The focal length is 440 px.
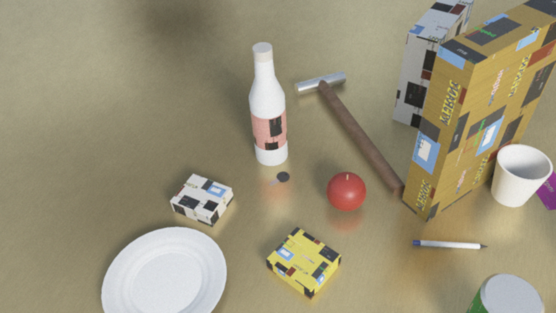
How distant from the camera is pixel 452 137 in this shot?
576 millimetres

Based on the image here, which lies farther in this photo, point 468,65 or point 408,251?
point 408,251

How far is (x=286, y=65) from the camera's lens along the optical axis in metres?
1.037

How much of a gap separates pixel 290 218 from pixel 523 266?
35.4 cm

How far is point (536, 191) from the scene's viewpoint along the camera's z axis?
0.742 metres

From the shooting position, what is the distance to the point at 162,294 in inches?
25.41

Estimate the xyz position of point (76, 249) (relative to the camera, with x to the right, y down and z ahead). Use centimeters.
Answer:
(-32.3, 15.0, 71.1)

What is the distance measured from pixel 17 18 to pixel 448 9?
1160 mm

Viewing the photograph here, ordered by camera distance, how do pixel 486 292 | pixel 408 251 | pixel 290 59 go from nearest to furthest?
pixel 486 292
pixel 408 251
pixel 290 59

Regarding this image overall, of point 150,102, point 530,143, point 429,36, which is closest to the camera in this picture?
point 429,36

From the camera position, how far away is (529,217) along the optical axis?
709 mm

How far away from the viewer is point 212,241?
688 millimetres

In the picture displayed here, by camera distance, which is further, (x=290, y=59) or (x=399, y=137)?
(x=290, y=59)

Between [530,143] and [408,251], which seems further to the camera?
[530,143]

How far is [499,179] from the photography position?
0.700 m

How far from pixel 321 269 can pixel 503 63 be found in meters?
0.359

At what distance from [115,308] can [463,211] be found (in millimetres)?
553

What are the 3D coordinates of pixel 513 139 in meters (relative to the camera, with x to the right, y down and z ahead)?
(0.381, -0.028, 0.718)

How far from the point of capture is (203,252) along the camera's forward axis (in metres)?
0.682

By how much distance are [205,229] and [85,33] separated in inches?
29.77

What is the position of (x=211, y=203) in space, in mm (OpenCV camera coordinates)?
(-108, 77, 726)

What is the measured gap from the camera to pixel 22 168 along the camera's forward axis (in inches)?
33.32

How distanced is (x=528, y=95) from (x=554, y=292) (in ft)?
0.918
